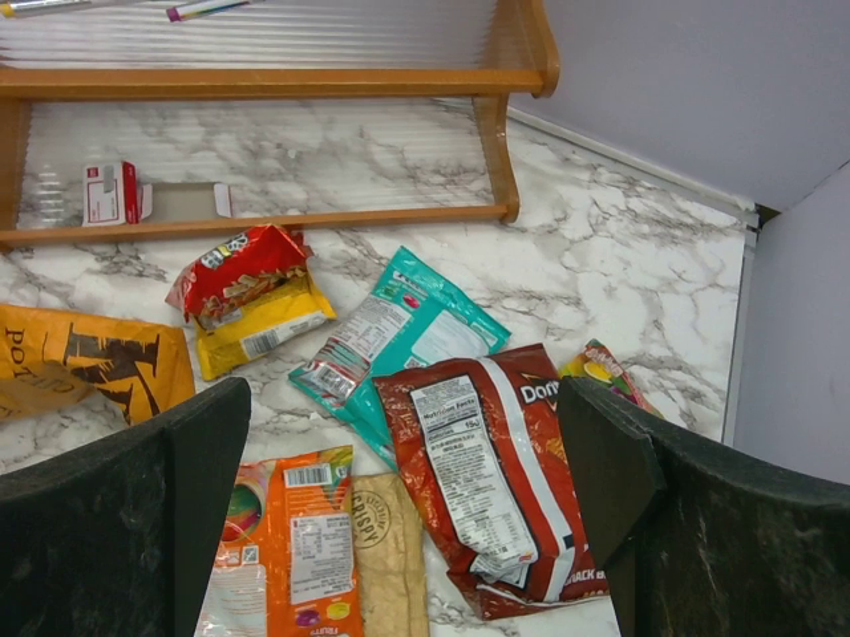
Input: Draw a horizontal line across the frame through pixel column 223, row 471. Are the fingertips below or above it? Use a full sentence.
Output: In the frame, the fingertips are above pixel column 223, row 471.
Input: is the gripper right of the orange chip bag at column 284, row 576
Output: Yes.
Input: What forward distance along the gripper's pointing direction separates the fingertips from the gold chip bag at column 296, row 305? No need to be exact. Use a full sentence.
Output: The forward offset of the gold chip bag at column 296, row 305 from the gripper's fingertips along the approach axis is 9 inches.
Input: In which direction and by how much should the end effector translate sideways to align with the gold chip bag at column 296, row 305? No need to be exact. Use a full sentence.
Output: To line the gripper up with the gold chip bag at column 296, row 305, it needs to move 4 inches left.
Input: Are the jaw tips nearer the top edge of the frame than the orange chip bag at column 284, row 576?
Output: Yes.
